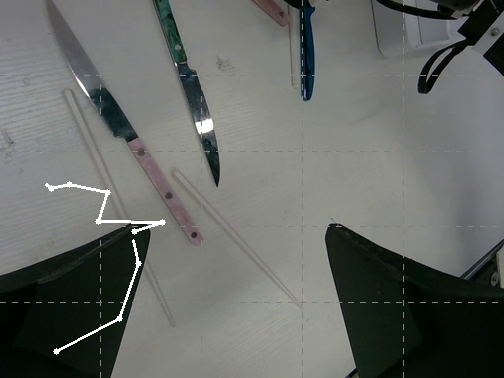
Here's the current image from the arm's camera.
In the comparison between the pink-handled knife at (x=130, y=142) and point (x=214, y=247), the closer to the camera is the pink-handled knife at (x=130, y=142).
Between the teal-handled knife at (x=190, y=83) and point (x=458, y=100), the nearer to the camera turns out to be the teal-handled knife at (x=190, y=83).
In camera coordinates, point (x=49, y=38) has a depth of 23.1 centimeters.
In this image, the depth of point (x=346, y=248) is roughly 12.3 centimeters.
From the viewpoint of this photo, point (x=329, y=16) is 36.3 centimeters away.
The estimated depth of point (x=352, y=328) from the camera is 11.6 centimeters.
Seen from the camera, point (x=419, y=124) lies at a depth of 46.5 centimeters.
